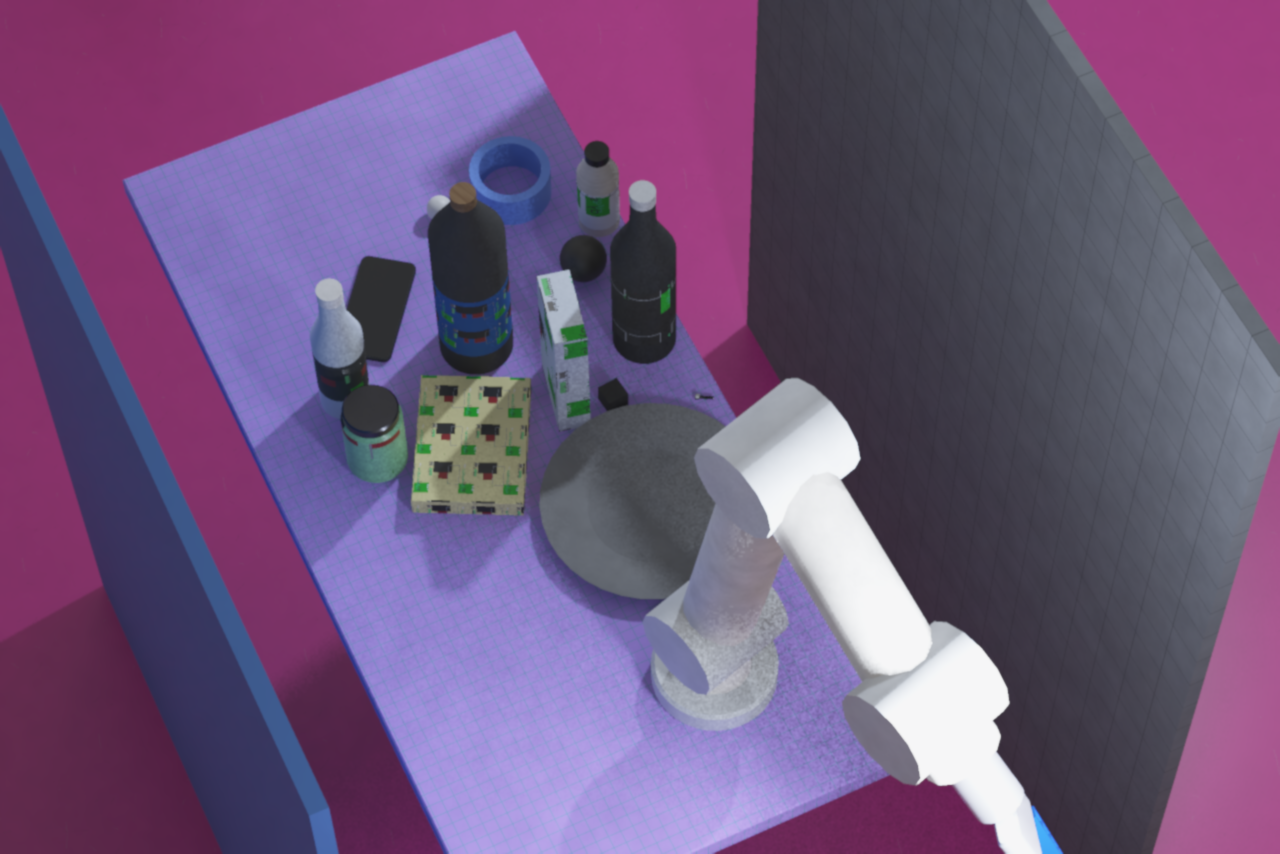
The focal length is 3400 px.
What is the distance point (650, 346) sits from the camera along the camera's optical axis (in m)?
3.986

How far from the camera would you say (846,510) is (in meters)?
3.242

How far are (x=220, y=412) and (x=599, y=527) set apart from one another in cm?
132.2

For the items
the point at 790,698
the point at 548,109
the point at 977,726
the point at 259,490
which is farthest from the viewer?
the point at 259,490

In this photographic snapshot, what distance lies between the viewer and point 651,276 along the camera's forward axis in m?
3.859

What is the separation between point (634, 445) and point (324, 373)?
0.369m

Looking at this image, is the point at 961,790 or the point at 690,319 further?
the point at 690,319

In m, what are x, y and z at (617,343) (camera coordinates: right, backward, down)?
(-0.027, -4.011, -0.098)

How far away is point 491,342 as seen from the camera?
3.962m

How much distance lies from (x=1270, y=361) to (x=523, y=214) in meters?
1.082

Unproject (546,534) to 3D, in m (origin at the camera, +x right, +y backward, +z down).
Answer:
(-0.107, -3.881, 0.123)

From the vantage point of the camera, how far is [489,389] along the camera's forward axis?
3970 mm

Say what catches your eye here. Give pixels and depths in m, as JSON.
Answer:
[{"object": "bottle", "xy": [471, 283], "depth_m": 3.845}]

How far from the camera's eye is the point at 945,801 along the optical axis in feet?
15.568

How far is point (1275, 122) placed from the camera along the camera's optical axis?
5338 mm

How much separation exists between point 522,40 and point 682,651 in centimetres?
198.8

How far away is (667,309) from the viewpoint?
155.03 inches

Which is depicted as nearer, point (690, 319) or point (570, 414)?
point (570, 414)
